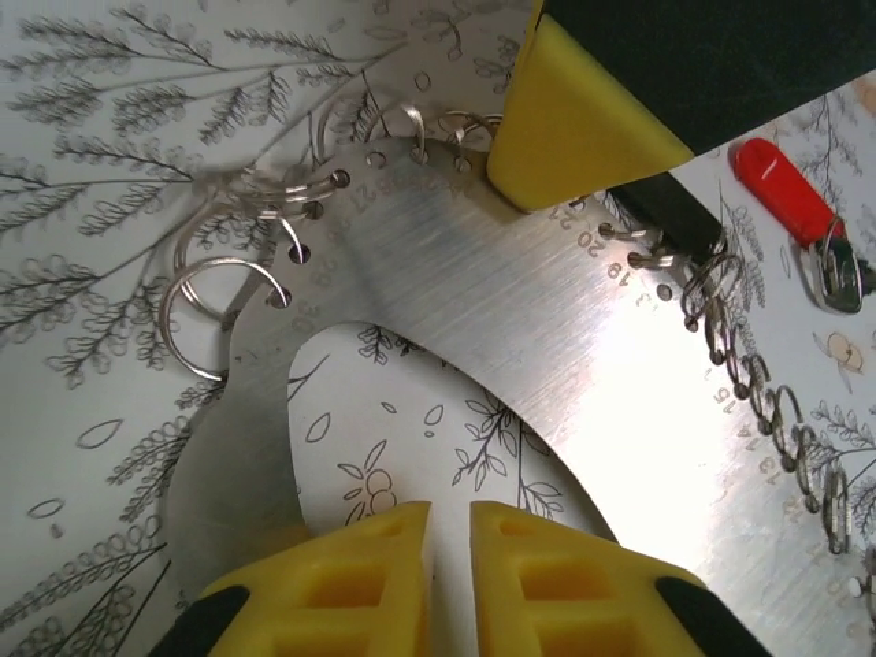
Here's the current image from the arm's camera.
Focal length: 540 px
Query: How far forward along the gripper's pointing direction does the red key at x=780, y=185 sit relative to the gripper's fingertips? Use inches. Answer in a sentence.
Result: Projected onto the approach axis, the distance from the fingertips to the red key at x=780, y=185 comes to 4.1 inches.
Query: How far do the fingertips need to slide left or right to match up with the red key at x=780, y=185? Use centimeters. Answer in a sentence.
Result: Measured left/right from the fingertips, the red key at x=780, y=185 sits 10.7 centimeters to the right.
